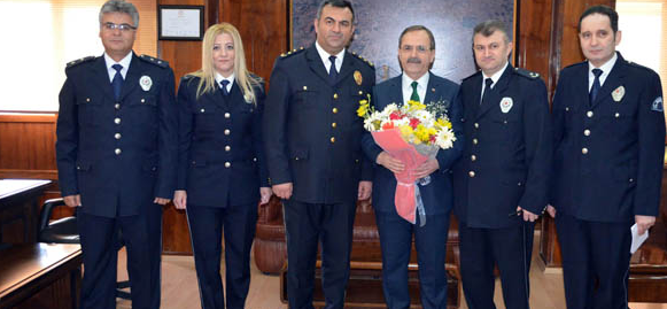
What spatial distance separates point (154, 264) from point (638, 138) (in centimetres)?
244

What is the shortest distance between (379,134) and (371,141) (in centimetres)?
23

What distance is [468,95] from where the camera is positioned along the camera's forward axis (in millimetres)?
2782

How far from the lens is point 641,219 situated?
97.5 inches

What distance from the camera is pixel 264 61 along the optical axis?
212 inches

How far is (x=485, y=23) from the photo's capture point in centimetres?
264

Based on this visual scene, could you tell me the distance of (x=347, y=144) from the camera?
2.86 m

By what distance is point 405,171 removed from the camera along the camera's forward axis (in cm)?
269

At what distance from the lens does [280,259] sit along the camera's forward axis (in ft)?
14.7

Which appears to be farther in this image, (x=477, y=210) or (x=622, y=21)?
(x=622, y=21)

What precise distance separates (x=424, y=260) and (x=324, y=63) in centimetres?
114

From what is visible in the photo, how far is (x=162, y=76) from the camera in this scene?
111 inches

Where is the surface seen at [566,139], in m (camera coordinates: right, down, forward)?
(1.13, -0.07, 2.64)

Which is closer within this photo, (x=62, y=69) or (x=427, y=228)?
(x=427, y=228)

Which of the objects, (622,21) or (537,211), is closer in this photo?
(537,211)

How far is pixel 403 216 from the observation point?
9.02ft

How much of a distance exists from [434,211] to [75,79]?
6.22 feet

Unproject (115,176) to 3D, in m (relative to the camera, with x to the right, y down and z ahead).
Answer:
(-1.06, 0.11, 2.73)

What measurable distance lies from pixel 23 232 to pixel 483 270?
322 centimetres

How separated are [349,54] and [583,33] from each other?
1157 millimetres

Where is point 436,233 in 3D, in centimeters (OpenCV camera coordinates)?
(53, 40, 280)
